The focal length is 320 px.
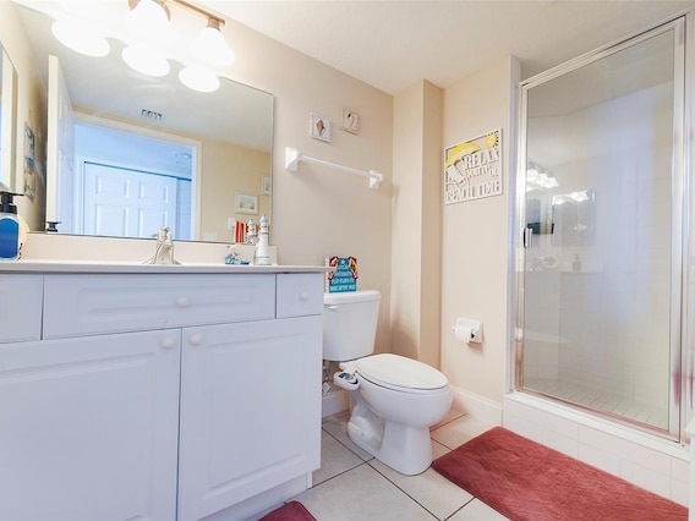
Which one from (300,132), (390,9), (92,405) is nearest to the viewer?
(92,405)

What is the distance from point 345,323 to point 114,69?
1499mm

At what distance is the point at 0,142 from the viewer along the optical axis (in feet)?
3.24

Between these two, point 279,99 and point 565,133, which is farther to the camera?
point 565,133

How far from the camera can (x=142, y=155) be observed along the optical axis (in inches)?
52.2

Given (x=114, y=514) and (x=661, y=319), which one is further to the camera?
(x=661, y=319)

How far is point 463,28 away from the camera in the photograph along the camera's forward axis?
1603 mm

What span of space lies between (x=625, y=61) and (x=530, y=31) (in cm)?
53

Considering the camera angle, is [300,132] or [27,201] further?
[300,132]

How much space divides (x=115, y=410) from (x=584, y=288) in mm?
2424

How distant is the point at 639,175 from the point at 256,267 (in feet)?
7.03

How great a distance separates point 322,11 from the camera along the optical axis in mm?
1497

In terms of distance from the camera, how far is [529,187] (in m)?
1.85

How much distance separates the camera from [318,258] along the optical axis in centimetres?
185

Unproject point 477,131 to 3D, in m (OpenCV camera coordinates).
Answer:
(0.80, -0.79, 1.96)

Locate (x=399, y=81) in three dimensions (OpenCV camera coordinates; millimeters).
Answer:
(334, -1160, 2067)

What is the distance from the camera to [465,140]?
2029mm

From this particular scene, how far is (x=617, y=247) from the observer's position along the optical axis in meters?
1.87

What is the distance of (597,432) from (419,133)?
1832 mm

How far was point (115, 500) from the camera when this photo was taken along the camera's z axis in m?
0.83

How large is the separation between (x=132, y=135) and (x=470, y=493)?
201 cm

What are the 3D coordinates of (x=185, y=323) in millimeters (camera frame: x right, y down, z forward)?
(-486, 188, 944)

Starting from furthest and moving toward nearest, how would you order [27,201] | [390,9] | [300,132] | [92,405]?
1. [300,132]
2. [390,9]
3. [27,201]
4. [92,405]
